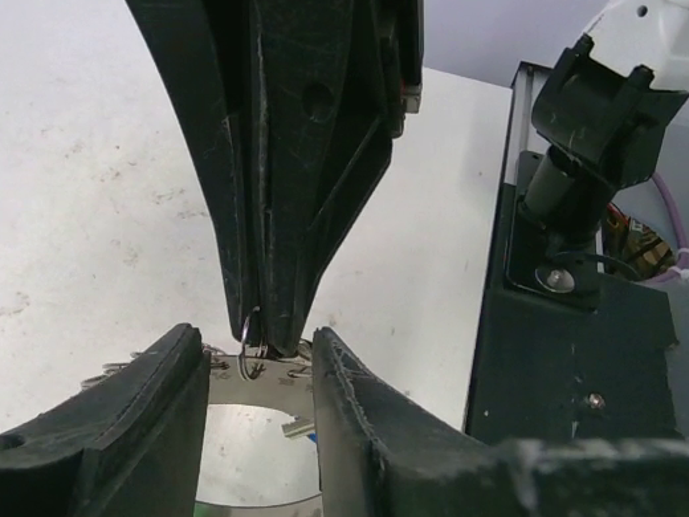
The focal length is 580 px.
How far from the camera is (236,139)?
0.489ft

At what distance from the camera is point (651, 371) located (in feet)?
1.390

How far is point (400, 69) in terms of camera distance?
0.174 meters

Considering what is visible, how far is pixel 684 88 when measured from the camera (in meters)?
0.410

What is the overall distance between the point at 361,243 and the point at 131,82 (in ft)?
1.036

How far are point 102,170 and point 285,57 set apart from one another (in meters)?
0.395

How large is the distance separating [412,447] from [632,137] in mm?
409

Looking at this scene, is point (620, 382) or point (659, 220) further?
point (659, 220)

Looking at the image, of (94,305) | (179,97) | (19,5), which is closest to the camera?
(179,97)

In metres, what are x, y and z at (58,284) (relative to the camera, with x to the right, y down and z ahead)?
(-0.200, 0.018, 0.381)

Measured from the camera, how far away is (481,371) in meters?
0.396

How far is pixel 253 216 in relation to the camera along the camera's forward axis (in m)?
0.160

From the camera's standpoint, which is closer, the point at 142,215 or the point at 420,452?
the point at 420,452

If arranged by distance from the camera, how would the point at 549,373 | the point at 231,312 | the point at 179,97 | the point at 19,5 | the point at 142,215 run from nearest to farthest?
the point at 179,97
the point at 231,312
the point at 549,373
the point at 142,215
the point at 19,5

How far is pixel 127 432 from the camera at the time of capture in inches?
2.98

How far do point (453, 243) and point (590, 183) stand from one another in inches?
4.35

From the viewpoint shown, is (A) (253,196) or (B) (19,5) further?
(B) (19,5)

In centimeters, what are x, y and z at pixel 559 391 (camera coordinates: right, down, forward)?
(14.1, 8.8, 39.6)

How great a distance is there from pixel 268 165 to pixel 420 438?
9.3 cm

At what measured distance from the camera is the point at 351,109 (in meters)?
0.167

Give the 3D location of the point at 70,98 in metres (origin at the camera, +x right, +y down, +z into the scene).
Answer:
(-0.273, -0.160, 0.545)

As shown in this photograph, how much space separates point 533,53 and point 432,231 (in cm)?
36.3

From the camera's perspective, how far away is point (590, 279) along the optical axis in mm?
476
